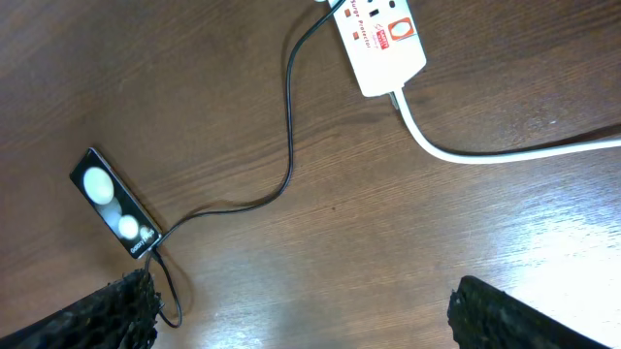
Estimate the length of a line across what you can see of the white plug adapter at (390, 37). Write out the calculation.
True size ≈ 6.6 cm
Edge pixels: (347, 54), (415, 28)
Apparent size = √((415 − 347)² + (54 − 28)²) = 73 px
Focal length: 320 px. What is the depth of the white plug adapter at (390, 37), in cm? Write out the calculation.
Depth = focal length × true size / apparent size = 320 × 6.6 / 73 = 28.9 cm
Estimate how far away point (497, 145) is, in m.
0.310
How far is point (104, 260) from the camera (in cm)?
49.3
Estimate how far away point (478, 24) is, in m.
0.294
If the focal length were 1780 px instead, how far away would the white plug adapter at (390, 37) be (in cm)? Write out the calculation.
Depth = focal length × true size / apparent size = 1780 × 6.6 / 73 = 160.9 cm
